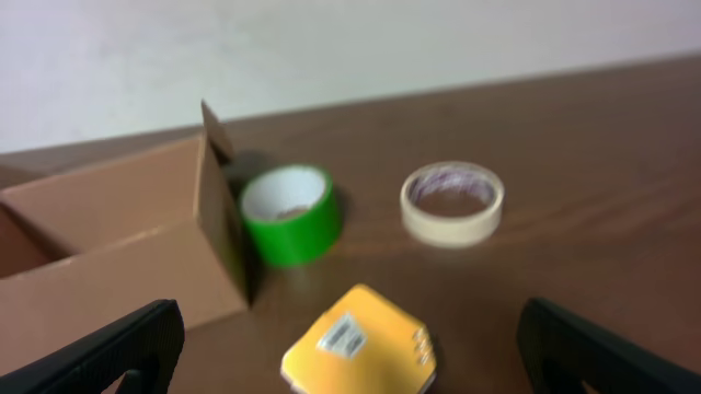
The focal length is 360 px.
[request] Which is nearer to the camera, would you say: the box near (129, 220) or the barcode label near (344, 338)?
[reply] barcode label
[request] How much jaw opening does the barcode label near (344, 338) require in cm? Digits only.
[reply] 2.3
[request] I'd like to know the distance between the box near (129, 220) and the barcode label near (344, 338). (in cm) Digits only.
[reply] 26.0
